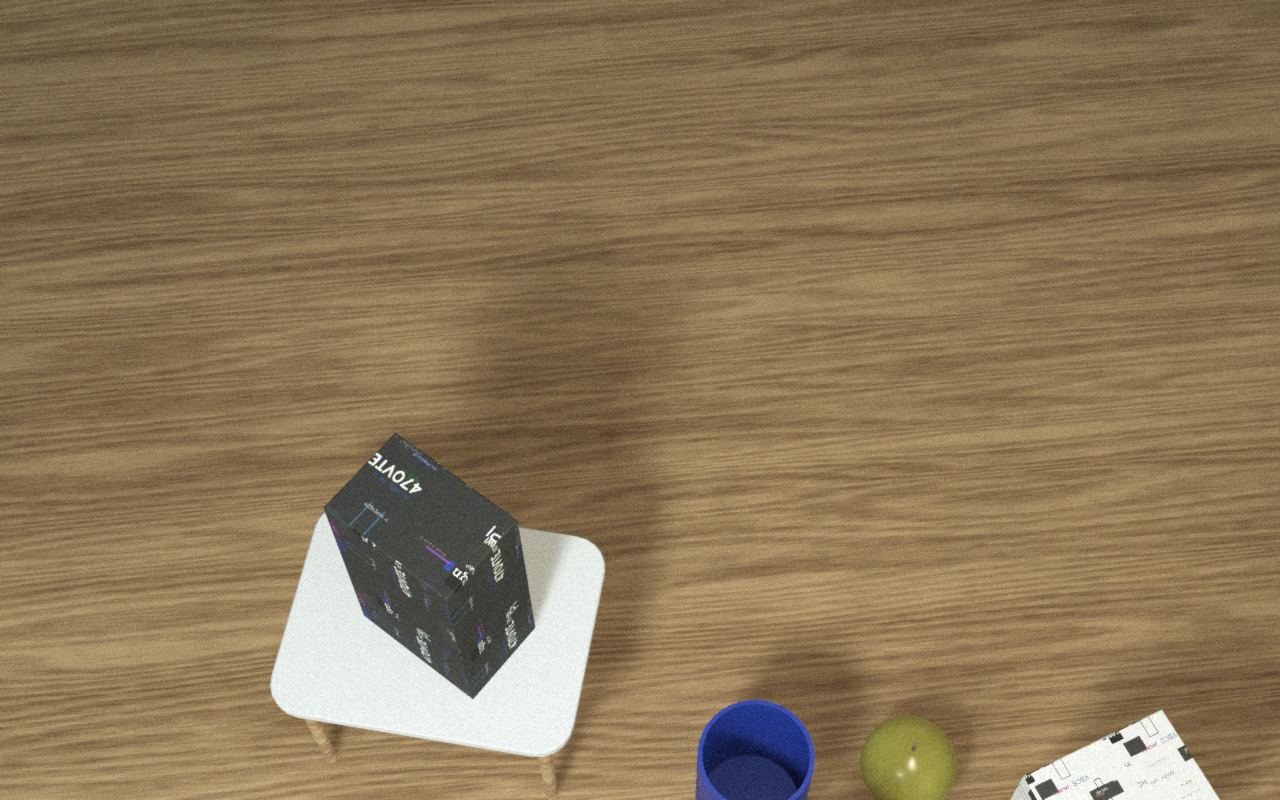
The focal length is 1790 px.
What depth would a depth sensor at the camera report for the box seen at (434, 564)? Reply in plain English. From where the picture was taken, the box seen at (434, 564) is about 1.0 m away.
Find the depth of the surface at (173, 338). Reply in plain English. Along the camera's viewing axis, the surface at (173, 338) is 1.4 m out.
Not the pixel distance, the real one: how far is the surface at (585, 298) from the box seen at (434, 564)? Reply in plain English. A string stretched from the surface at (585, 298) to the box seen at (434, 564) would measure 0.5 m.
